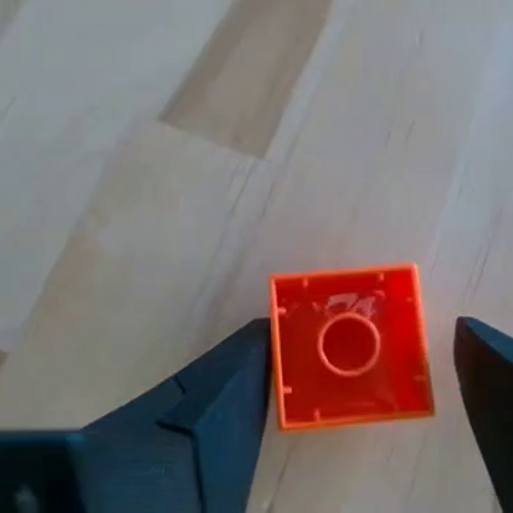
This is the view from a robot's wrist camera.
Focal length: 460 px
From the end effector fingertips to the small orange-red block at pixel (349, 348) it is 0.014 m.
